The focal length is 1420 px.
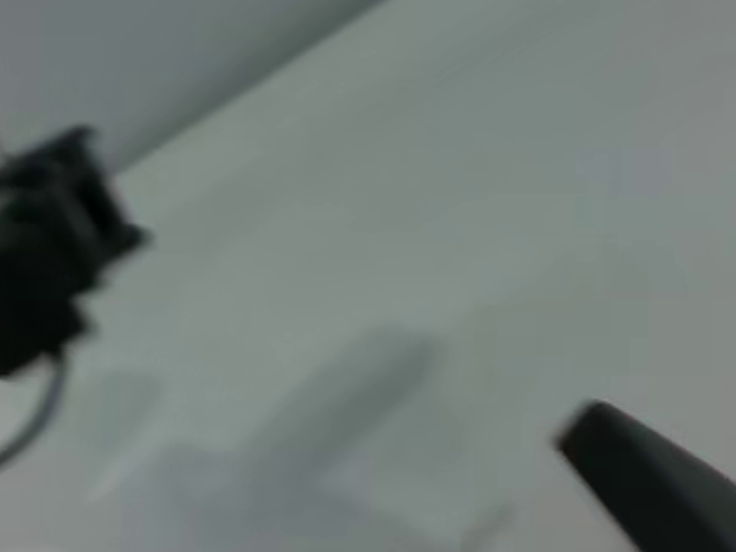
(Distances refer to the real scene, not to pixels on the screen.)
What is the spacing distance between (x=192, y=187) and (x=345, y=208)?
4.61 inches

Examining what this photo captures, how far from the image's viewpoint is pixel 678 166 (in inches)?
23.43

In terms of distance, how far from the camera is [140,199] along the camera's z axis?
777 mm

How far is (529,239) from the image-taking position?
0.598 meters

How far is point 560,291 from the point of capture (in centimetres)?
56.2

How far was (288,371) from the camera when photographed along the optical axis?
594 mm

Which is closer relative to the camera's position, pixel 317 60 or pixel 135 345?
pixel 135 345

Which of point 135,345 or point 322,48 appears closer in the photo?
point 135,345

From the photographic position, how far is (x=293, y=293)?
2.097ft

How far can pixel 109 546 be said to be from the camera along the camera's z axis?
0.549 meters

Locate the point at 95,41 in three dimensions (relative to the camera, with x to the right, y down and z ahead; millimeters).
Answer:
(-150, -130, 781)

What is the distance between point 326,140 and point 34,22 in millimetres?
173

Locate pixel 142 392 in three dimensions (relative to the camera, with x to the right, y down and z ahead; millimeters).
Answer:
(-99, 52, 626)

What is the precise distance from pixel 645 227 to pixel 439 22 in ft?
0.879

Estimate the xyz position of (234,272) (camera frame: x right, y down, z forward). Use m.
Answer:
(-0.063, -0.002, 0.675)

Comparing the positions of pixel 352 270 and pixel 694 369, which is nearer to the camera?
pixel 694 369

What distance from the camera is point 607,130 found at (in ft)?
2.094

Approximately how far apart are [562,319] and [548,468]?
0.079m

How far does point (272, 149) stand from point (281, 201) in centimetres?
5.9

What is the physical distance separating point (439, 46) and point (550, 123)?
13.0cm

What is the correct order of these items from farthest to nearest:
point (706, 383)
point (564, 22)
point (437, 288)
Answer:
1. point (564, 22)
2. point (437, 288)
3. point (706, 383)

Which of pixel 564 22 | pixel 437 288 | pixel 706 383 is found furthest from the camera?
pixel 564 22

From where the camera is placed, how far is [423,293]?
1.964 ft
